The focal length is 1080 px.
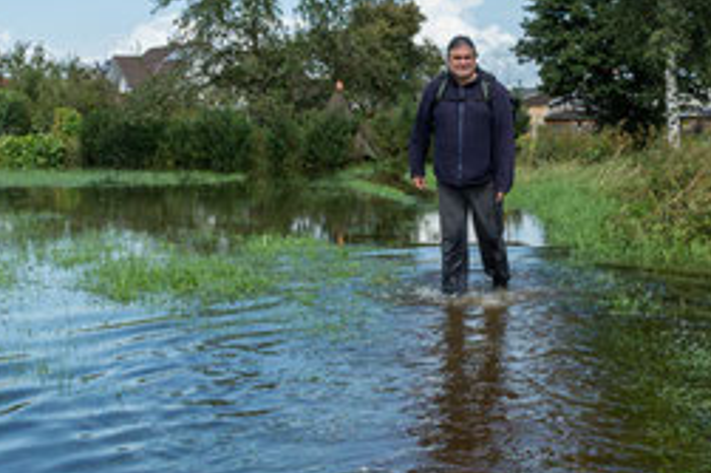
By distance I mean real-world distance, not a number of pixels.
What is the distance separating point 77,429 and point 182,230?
11.4 meters

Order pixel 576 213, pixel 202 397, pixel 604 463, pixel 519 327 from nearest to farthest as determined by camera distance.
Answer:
pixel 604 463 < pixel 202 397 < pixel 519 327 < pixel 576 213

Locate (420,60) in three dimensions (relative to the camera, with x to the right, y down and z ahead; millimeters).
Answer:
(3932, -10573, 64289)

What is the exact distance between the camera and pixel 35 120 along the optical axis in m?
45.6

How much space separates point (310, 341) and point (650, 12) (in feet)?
93.1

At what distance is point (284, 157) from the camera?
38.0m

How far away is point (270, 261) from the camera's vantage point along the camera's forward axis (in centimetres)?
1306

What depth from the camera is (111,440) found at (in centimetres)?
563

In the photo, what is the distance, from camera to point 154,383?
6808 millimetres

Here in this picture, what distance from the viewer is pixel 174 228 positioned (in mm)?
17720

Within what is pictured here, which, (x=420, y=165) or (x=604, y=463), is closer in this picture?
(x=604, y=463)

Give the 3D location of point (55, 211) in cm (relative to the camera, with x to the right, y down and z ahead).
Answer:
(-589, -54, 2180)

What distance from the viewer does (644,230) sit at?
46.4 ft

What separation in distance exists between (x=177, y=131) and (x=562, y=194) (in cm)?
2097

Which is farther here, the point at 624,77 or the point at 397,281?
the point at 624,77

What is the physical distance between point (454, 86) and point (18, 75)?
44.6m

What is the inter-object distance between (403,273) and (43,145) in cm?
3330

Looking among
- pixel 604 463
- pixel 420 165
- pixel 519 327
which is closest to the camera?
pixel 604 463

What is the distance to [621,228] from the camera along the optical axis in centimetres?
1459

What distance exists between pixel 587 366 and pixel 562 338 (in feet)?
3.16

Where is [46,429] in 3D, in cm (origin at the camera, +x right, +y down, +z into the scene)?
(-160, 99, 588)

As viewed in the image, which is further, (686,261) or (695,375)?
(686,261)

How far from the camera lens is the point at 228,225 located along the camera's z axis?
1845 cm
